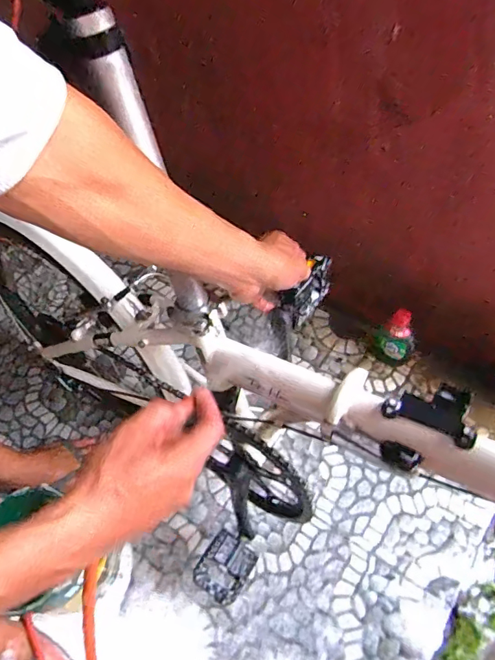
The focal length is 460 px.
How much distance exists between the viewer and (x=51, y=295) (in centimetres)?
116.9

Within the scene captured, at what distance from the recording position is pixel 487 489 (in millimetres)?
388

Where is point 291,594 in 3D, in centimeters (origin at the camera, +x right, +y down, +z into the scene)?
(7.3, 44.0, 76.0)

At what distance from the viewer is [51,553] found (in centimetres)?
29.4

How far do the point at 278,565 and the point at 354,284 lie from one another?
567mm

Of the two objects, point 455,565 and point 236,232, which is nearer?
point 236,232

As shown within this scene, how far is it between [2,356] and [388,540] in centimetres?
93.7

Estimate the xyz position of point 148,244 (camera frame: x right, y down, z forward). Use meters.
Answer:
(-0.076, -0.065, 0.349)

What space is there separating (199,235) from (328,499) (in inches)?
24.68

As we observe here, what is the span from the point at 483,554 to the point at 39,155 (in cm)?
89.2

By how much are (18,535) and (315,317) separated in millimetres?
818

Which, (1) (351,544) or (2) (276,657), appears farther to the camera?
(1) (351,544)

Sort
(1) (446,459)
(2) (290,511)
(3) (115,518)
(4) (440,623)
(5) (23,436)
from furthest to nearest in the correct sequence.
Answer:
(5) (23,436)
(4) (440,623)
(2) (290,511)
(1) (446,459)
(3) (115,518)

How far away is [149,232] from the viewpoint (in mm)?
344

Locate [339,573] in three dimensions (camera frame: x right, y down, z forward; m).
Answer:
(0.154, 0.409, 0.767)

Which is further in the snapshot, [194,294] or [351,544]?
[351,544]

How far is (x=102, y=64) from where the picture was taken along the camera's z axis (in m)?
0.327

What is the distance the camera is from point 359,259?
950 millimetres

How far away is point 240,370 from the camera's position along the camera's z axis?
1.658 ft

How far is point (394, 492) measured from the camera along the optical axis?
0.823 m

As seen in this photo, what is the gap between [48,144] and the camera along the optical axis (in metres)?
0.264

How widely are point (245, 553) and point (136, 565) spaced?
0.233 meters

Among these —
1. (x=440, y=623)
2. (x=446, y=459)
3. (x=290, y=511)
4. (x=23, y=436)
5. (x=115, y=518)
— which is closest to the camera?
(x=115, y=518)
